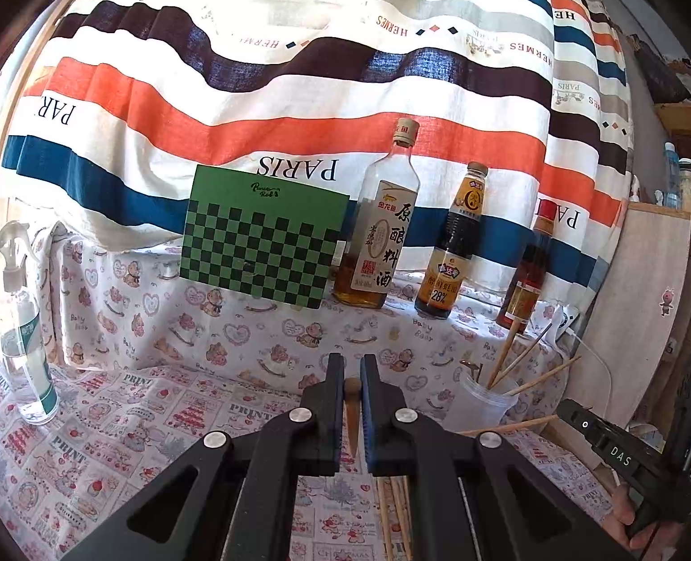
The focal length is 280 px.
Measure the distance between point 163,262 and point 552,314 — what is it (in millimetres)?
672

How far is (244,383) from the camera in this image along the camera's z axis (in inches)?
13.35

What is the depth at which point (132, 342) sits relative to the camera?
0.302 m

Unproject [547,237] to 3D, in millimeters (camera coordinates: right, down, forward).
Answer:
(362, -81, 394)

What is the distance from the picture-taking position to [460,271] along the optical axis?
0.375 meters

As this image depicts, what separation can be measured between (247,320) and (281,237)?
11.8cm

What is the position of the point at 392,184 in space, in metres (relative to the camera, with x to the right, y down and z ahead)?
(0.056, -0.115, 0.312)

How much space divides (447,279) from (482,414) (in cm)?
19.9

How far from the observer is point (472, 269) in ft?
1.251

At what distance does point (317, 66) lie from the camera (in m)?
0.278

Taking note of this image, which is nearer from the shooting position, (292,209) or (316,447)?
(316,447)

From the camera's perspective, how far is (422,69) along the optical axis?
30.6 cm

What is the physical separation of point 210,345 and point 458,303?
41.8cm

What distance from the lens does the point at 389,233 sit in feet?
1.093

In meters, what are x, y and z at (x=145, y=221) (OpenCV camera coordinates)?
(-0.282, -0.086, 0.309)

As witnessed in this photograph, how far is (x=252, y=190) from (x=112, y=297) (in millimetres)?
269

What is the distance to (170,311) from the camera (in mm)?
303

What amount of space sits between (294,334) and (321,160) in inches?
9.73

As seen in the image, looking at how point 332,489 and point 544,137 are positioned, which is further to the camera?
point 544,137

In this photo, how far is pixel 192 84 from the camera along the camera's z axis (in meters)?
0.277

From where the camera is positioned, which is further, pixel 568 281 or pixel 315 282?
pixel 568 281

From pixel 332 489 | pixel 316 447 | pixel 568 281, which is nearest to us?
pixel 316 447

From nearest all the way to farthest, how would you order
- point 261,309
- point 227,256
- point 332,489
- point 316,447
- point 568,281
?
point 316,447, point 332,489, point 227,256, point 261,309, point 568,281
